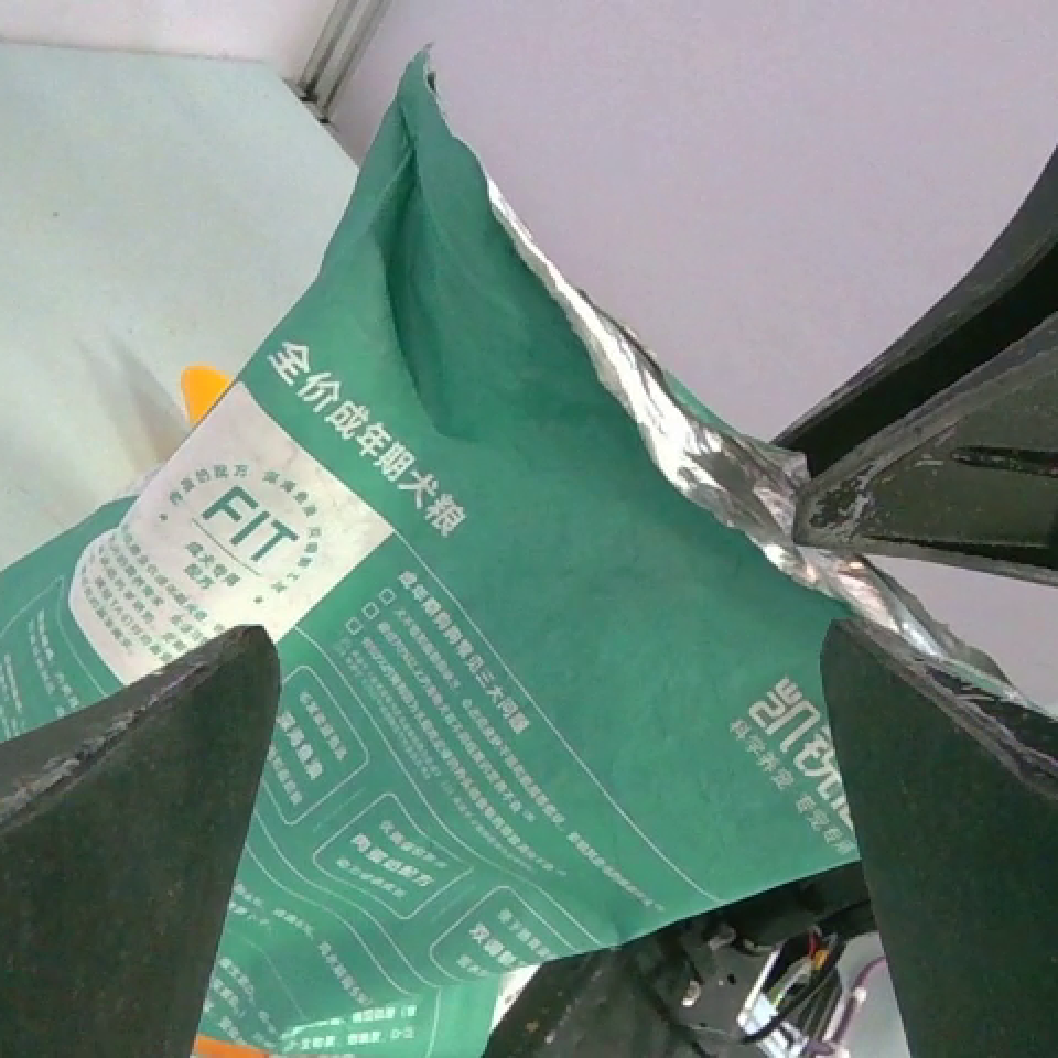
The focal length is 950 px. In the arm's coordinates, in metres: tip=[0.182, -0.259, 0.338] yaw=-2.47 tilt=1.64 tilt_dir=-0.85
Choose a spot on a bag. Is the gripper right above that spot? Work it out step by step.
Bag: pixel (457, 501)
Going straight down, the gripper lands: below the image
Offset right in the image ~ -0.003 m
Offset up in the image ~ 0.062 m
Image right, in the arm's axes = (cos(yaw), sin(yaw)) = (cos(-2.47), sin(-2.47)) = (-0.783, -0.622)
Image up, in the arm's axes = (-sin(yaw), cos(yaw)) = (0.622, -0.783)
Move = offset right * image right + offset up * image up = -0.003 * (-0.783, -0.622) + 0.062 * (0.622, -0.783) = (0.041, -0.047) m
Goal = tip + move = (0.182, -0.259) + (0.041, -0.047) = (0.223, -0.306) m
Distance to move = sqrt(0.041**2 + (-0.047)**2) = 0.062 m
Lined up (within 0.02 m)? 0.062 >= 0.02, so no
